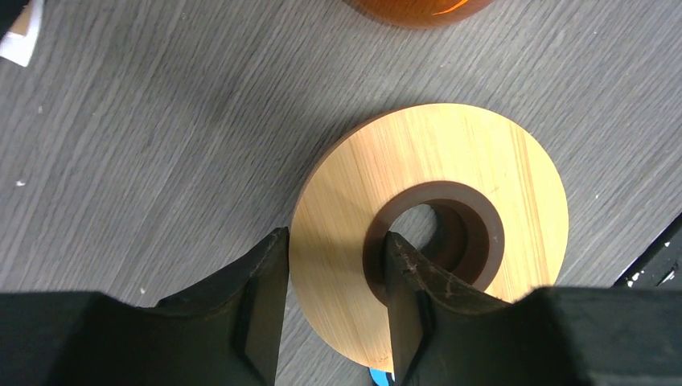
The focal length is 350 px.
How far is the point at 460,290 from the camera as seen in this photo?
8.2 cm

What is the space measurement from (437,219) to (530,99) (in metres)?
0.072

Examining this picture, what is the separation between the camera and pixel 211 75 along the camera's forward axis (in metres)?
0.151

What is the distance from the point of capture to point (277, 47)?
15.0 cm

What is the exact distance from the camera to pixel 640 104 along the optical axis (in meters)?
0.168

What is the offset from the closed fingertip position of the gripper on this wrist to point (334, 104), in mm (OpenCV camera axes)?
(-1, -59, 9)

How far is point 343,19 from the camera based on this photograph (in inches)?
5.85

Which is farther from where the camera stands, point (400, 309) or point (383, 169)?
point (383, 169)

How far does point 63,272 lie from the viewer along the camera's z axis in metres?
0.172

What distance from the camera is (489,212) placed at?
14.2 centimetres

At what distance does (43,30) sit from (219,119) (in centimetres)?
7.7

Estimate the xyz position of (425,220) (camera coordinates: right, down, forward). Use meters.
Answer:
(0.043, 0.013, 0.176)

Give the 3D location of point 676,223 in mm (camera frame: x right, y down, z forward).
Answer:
(183, 16, 188)

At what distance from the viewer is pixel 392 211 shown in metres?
0.138

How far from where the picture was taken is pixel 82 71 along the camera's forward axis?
147 millimetres

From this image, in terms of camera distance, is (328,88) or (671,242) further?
(671,242)

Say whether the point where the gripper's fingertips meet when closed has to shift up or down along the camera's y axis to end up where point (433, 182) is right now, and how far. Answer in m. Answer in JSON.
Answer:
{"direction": "up", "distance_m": 0.023}

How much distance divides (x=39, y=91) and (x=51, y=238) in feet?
0.227

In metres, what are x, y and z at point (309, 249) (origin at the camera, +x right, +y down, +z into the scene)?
(-0.013, 0.022, 0.139)

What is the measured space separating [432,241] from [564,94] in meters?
0.094

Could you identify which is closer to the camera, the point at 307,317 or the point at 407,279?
the point at 407,279

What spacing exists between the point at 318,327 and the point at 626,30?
0.635ft

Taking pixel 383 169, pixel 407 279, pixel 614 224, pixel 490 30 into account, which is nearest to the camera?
pixel 407 279

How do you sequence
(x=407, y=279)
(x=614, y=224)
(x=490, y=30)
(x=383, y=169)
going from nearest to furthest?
1. (x=407, y=279)
2. (x=383, y=169)
3. (x=490, y=30)
4. (x=614, y=224)

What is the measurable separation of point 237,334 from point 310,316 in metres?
0.077

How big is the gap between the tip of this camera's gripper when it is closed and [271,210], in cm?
3.9

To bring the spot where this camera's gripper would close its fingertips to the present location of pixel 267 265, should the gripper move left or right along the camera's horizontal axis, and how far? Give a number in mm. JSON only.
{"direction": "left", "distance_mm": 19}
